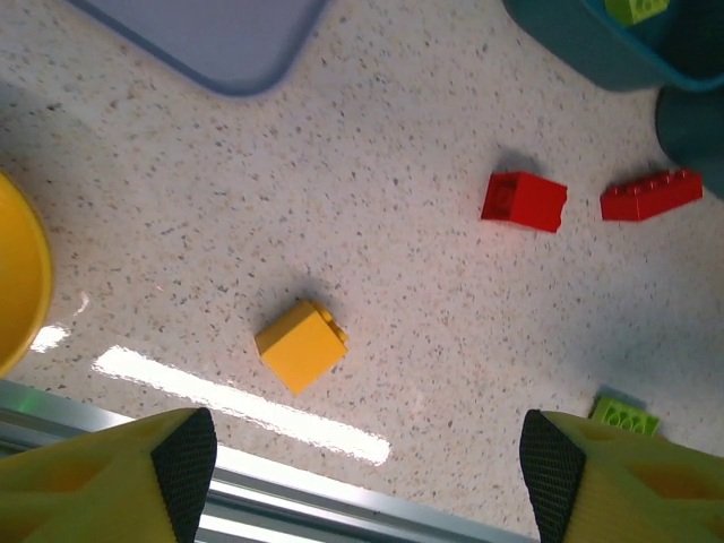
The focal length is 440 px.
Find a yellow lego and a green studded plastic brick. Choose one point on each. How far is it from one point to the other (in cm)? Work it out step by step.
Yellow lego: at (300, 345), depth: about 23.7 cm
Green studded plastic brick: at (612, 412), depth: about 35.4 cm
Difference in the image plane: about 24.8 cm
Depth difference = 35.4 - 23.7 = 11.7 cm
Straight-line distance = sqrt(difference in the image plane^2 + depth difference^2) = sqrt(24.8^2 + 11.7^2) = 27.4 cm
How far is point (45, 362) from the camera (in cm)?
22.7
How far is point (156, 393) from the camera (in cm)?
24.7
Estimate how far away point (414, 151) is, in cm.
27.6
